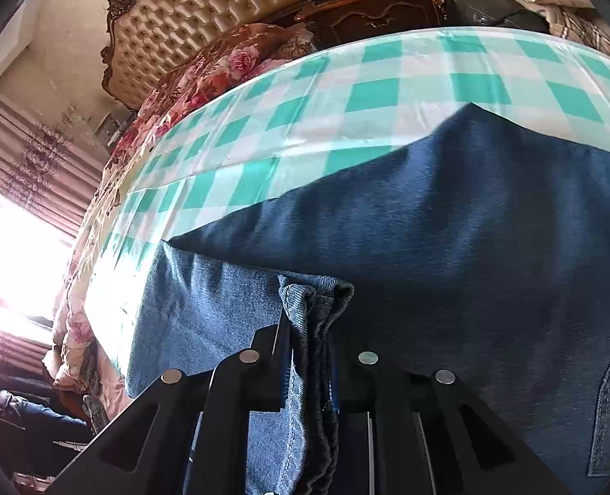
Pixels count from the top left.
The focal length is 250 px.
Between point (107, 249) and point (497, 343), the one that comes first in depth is point (497, 343).
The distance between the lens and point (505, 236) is ten centimetres.
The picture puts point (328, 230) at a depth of sixteen centimetres.
